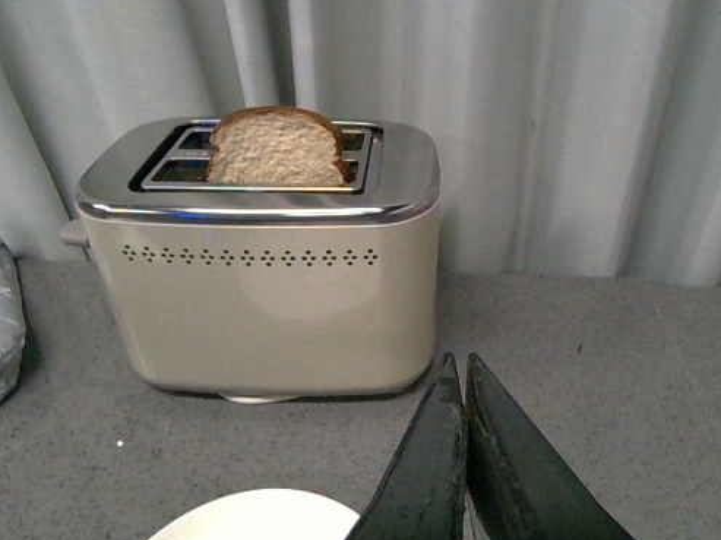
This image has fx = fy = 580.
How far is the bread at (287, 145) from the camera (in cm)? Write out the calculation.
Actual span ≈ 9.5 cm
Opposite edges: (210, 144), (342, 147)
Apparent span = √((342 − 210)² + (147 − 144)²) = 132 px
Depth = focal length × actual span / apparent span = 580 × 9.5 / 132 = 41.7 cm
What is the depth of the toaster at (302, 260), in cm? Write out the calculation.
Actual span ≈ 24.0 cm
Opposite edges: (90, 257), (435, 263)
Apparent span = √((435 − 90)² + (263 − 257)²) = 345 px
Depth = focal length × actual span / apparent span = 580 × 24.0 / 345 = 40.3 cm
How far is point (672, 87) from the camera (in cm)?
53.9
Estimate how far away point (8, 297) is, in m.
0.522
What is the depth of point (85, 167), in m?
0.608
